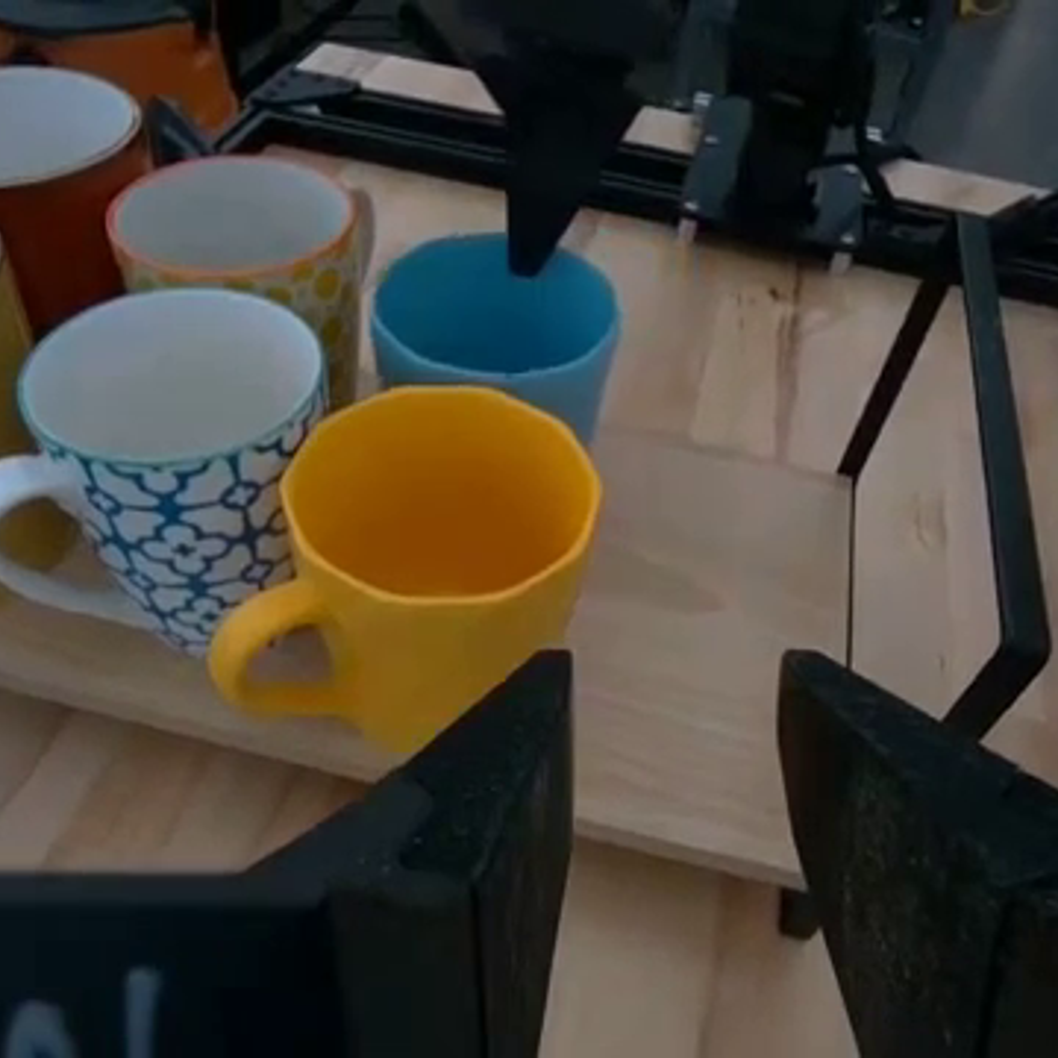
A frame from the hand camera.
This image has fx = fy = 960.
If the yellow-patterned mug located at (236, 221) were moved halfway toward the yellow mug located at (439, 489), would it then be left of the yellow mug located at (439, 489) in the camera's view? yes
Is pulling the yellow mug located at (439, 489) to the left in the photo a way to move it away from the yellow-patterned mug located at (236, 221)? no
